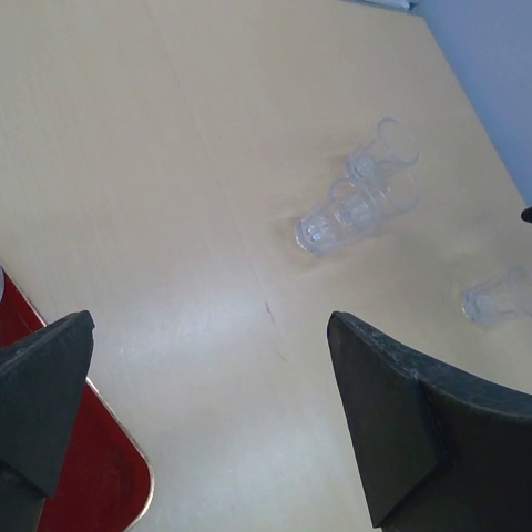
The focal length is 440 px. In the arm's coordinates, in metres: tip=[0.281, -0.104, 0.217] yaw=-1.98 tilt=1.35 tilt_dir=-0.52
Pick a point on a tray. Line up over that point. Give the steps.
Tray: pixel (104, 492)
Spot straight below the gripper: (102, 398)
Gap right in the image ≈ 0.010 m
Gap up in the image ≈ -0.061 m
Image right, in the arm's axes = (cos(yaw), sin(yaw)) = (cos(-1.98), sin(-1.98)) = (-0.398, -0.917)
Image up, in the arm's axes = (-sin(yaw), cos(yaw)) = (0.917, -0.398)
Move = gap right × image right + gap up × image up = 0.010 × (-0.398, -0.917) + (-0.061) × (0.917, -0.398) = (-0.060, 0.015) m
New position = tip + move = (0.281, -0.104) + (-0.060, 0.015) = (0.221, -0.089) m
Length of the move = √((-0.060)² + 0.015²) = 0.062 m
Lined up before the move (within 0.02 m)? 0.062 ≥ 0.02, so no
